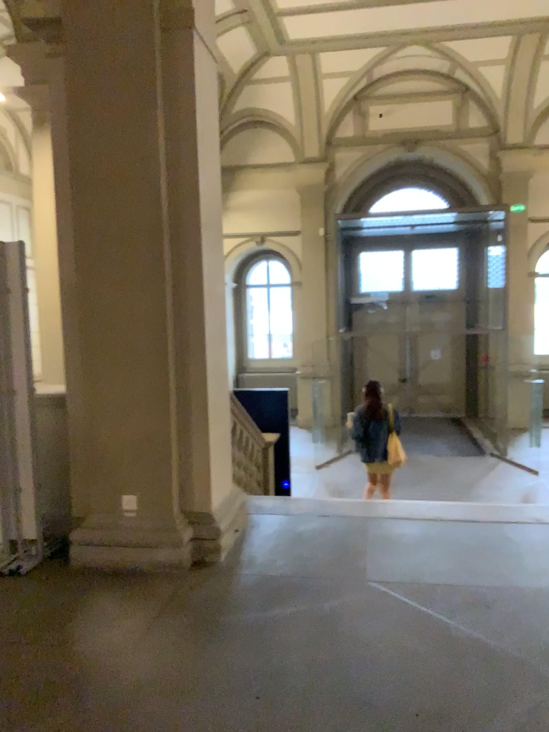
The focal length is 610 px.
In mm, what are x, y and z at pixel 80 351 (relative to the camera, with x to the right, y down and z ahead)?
(-1182, -73, 3703)

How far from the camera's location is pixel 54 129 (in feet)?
12.2

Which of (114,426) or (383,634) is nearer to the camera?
(383,634)

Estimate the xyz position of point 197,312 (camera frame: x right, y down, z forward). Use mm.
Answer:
(-463, -309, 3625)

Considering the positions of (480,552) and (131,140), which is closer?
(131,140)

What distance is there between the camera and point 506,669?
8.24 feet

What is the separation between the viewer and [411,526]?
420 centimetres

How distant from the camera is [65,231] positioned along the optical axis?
3.72 m

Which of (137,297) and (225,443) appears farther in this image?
(225,443)

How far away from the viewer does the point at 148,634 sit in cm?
284

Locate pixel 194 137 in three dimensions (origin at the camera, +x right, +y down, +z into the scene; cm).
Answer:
(-47, -132, 358)

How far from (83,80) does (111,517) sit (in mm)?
2547

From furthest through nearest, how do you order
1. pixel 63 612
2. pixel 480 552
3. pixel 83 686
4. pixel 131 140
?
pixel 480 552 → pixel 131 140 → pixel 63 612 → pixel 83 686

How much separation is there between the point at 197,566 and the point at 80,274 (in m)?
1.86

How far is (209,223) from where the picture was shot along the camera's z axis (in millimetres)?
3637

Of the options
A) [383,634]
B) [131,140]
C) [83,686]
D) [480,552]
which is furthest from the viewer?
[480,552]

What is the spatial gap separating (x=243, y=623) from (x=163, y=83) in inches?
114

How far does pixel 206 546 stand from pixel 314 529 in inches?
33.5

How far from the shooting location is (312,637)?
277 centimetres

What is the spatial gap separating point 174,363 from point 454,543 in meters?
2.09

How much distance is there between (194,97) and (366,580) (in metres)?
2.91

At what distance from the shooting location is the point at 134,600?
10.5 ft

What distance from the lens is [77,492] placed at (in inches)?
150
